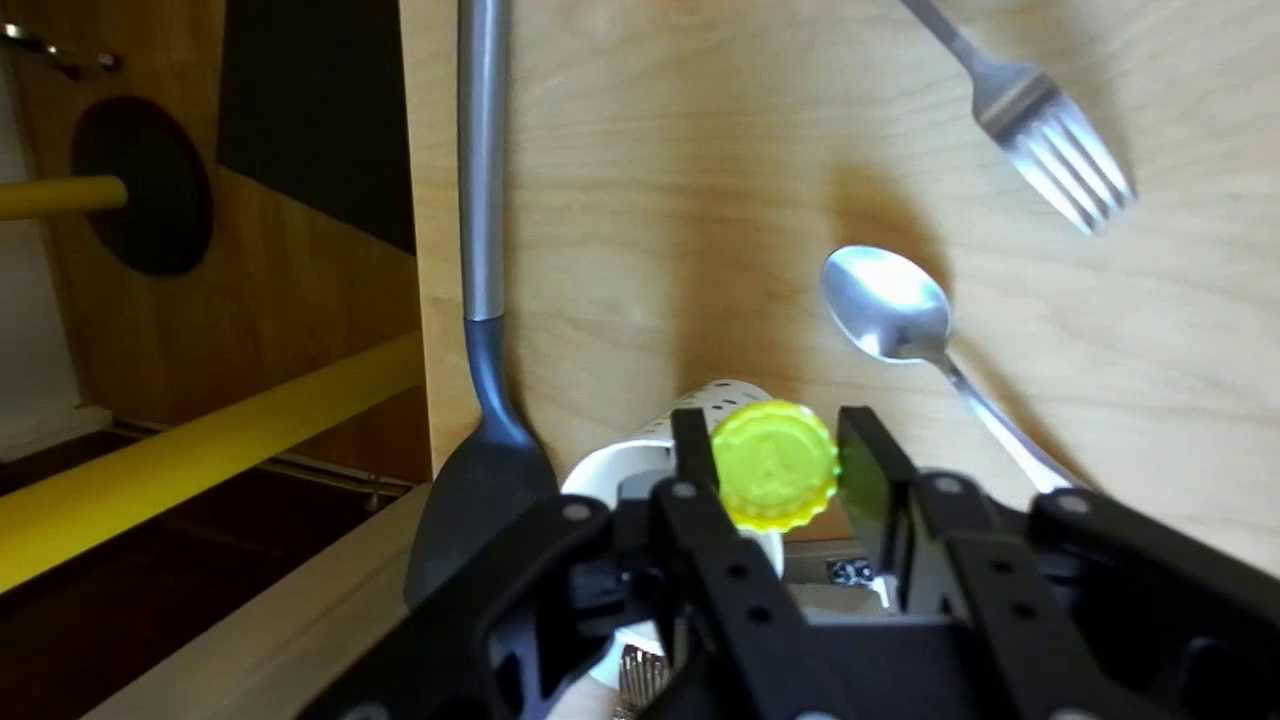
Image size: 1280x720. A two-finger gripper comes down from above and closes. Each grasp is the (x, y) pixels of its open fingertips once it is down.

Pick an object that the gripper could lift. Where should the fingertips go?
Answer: [[863, 369], [947, 252]]

